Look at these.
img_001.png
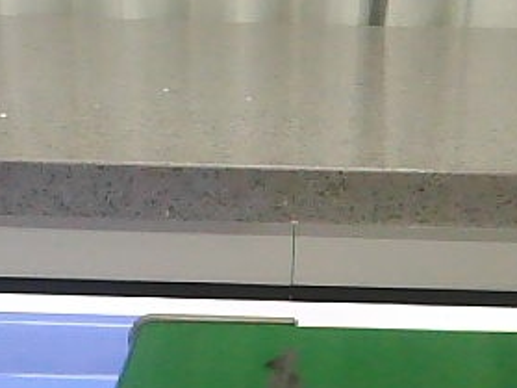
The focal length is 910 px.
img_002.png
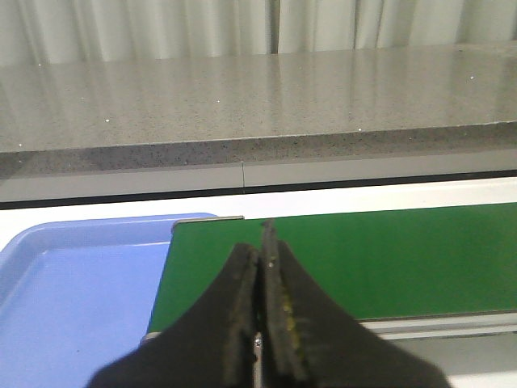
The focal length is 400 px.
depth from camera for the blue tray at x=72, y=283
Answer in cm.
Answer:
45.0 centimetres
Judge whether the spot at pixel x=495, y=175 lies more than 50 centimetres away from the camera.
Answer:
yep
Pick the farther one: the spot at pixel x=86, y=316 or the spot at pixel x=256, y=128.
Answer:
the spot at pixel x=256, y=128
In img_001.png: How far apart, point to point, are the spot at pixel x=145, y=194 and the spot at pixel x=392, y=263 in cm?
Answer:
17.0 centimetres
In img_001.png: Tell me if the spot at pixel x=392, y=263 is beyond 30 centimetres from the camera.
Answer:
yep
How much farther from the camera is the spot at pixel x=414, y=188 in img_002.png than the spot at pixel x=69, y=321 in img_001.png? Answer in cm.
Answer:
11.5 centimetres
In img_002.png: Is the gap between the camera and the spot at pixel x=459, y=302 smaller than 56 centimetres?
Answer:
yep
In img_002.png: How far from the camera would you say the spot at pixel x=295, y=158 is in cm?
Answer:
59.9 centimetres
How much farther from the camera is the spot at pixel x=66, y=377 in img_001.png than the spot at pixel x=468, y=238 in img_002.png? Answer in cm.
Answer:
11.4 centimetres
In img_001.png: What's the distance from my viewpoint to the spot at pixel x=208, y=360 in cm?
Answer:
40.0 centimetres
